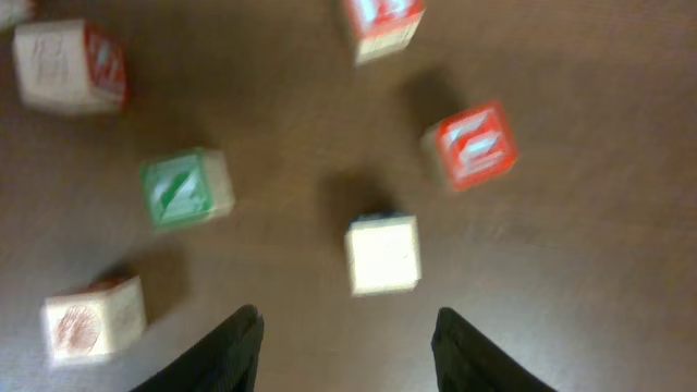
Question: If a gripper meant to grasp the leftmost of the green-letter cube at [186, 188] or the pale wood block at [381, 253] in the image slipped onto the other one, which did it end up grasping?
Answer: the pale wood block

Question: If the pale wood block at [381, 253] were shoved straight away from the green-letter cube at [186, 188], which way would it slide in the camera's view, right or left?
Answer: right

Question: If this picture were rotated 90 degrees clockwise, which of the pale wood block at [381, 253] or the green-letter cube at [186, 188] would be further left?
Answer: the pale wood block

